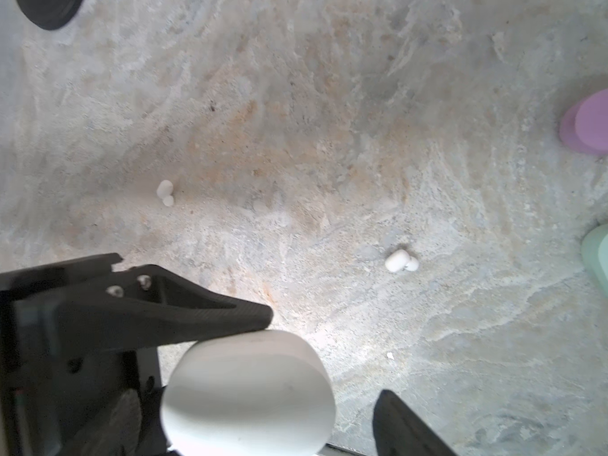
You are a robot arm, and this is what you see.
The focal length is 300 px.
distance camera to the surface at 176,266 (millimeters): 335
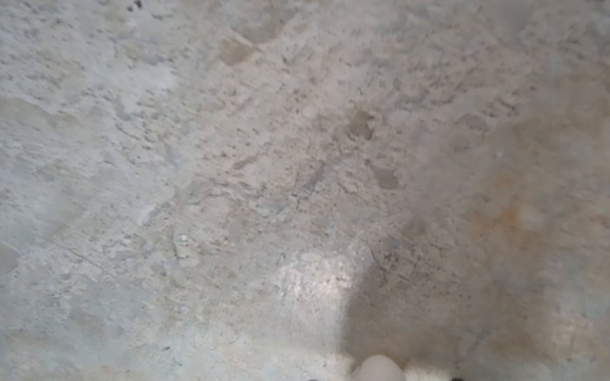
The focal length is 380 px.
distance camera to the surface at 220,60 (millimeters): 99
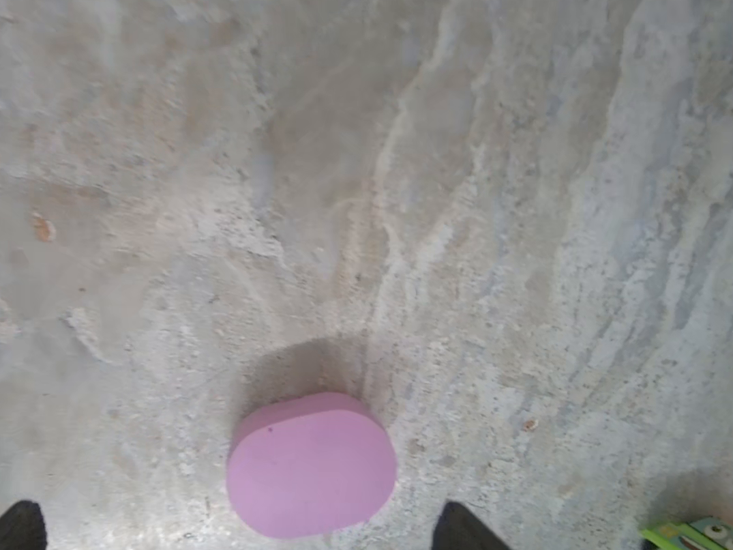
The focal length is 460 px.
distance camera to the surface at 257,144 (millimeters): 167
